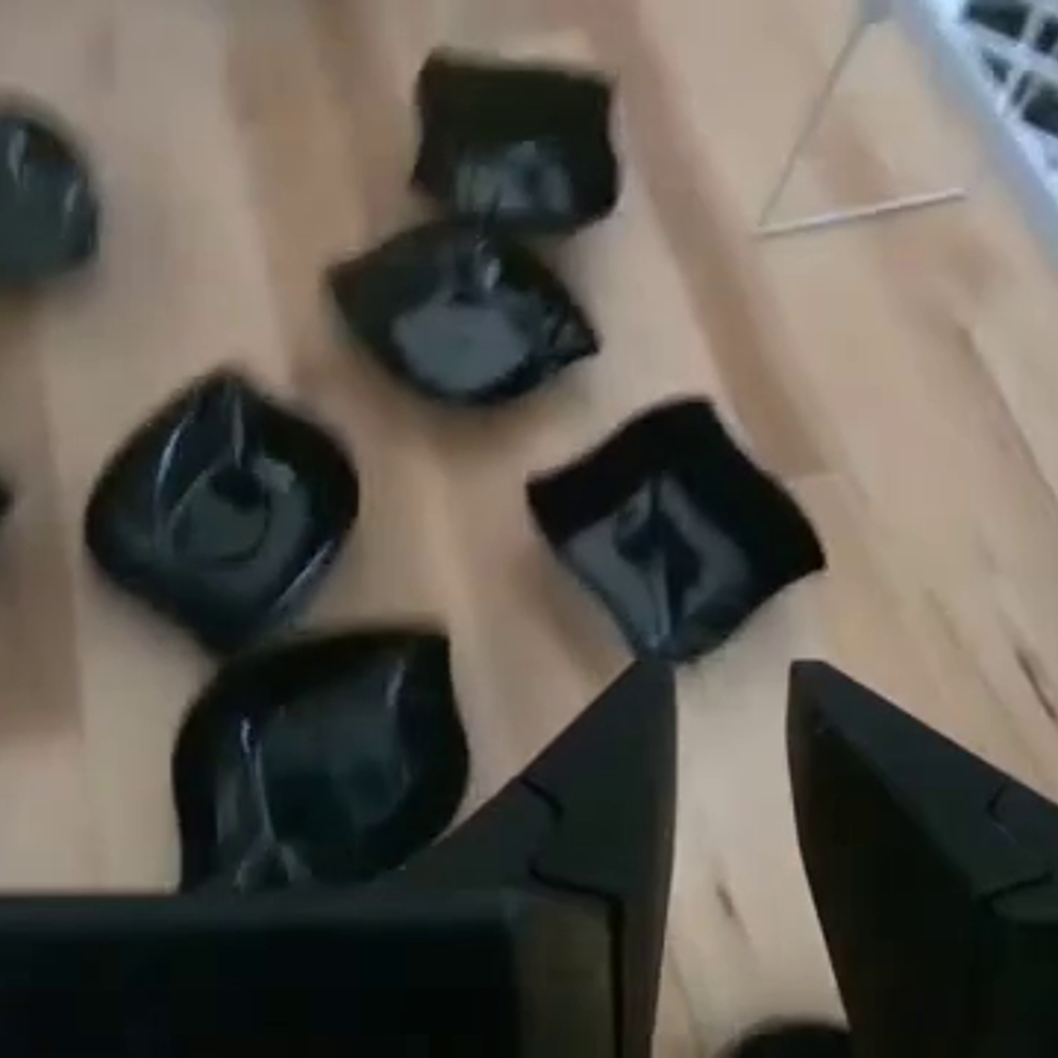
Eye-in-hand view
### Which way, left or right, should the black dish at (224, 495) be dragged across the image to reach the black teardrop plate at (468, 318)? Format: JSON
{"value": "right"}

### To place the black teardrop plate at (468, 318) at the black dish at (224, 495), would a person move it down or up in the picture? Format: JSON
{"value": "down"}

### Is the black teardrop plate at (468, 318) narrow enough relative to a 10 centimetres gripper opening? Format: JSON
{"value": true}

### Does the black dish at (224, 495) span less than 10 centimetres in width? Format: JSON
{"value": true}

